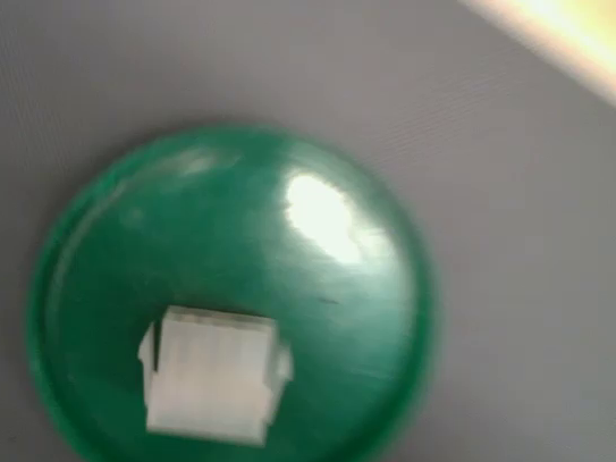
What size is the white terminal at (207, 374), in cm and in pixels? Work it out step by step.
Real span ≈ 3.3 cm
Edge pixels: (143, 365), (284, 385)
Apparent span = √((284 - 143)² + (385 - 365)²) = 142 px
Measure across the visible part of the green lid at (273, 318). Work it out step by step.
Real span ≈ 9.7 cm
Edge pixels: (27, 318), (432, 318)
Apparent span = 432 - 27 = 405 px
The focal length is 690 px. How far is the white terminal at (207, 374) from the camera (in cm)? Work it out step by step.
Distance from the camera = focal length × real span / apparent span = 690 × 3.3 / 142 = 16.0 cm
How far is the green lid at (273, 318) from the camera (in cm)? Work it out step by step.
Distance from the camera = focal length × real span / apparent span = 690 × 9.7 / 405 = 16.5 cm
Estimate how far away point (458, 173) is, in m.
0.163
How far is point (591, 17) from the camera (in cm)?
15.5
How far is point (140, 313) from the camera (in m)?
0.166
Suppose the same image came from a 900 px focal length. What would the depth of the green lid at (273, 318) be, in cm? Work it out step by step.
Distance from the camera = focal length × real span / apparent span = 900 × 9.7 / 405 = 21.6 cm
